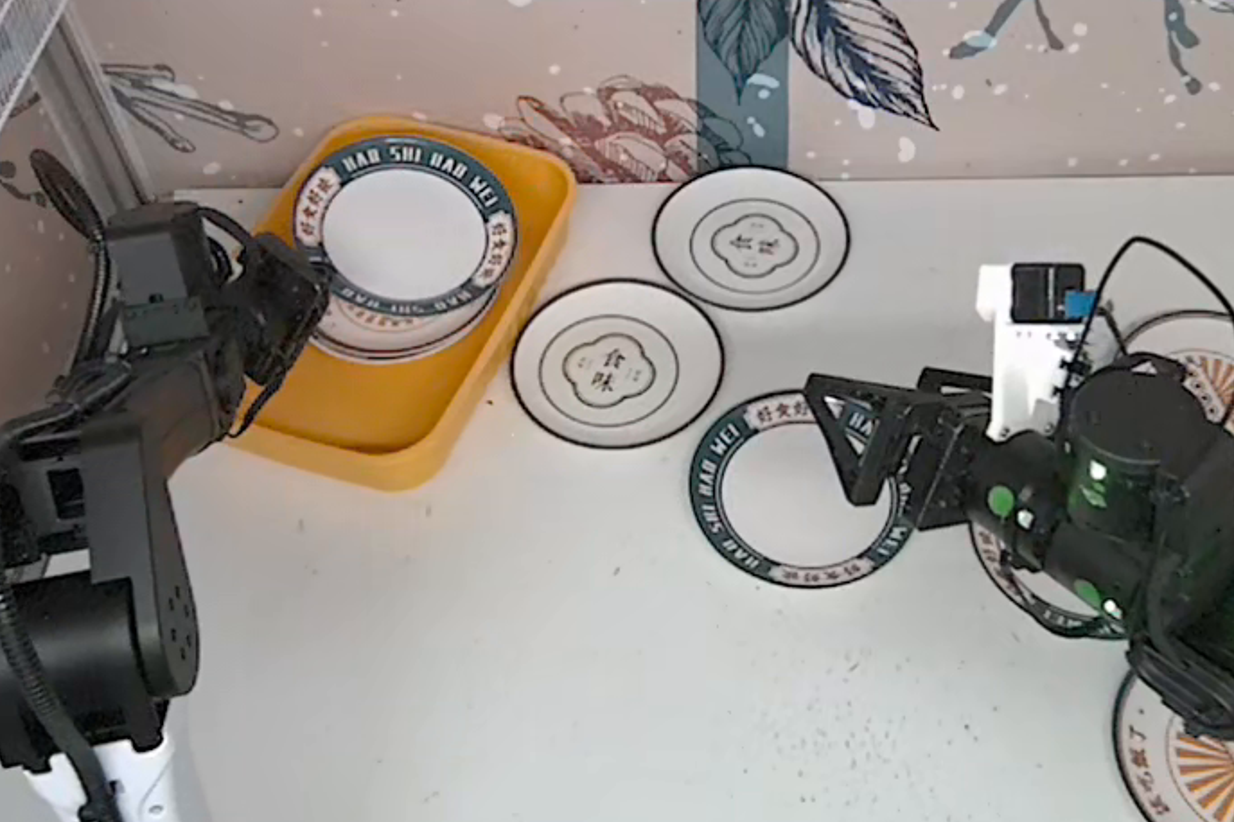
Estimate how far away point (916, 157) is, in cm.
124.8
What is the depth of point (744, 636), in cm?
95.5
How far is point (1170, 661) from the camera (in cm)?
56.6
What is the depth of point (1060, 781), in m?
0.874
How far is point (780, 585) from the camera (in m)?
0.956
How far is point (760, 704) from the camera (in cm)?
91.5
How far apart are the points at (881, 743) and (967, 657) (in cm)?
9.1
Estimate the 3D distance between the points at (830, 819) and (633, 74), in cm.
65.2
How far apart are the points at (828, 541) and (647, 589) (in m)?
0.141
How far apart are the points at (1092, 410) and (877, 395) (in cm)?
11.8
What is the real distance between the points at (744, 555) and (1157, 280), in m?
0.473
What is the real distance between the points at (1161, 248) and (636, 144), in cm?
72.6
